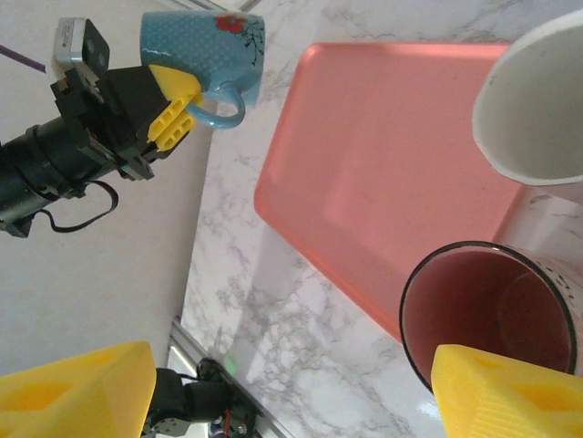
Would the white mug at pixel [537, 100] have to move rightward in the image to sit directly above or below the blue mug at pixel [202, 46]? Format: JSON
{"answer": "no"}

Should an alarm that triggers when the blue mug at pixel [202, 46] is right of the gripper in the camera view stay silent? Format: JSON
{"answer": "yes"}

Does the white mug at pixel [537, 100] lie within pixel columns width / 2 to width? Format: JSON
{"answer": "yes"}

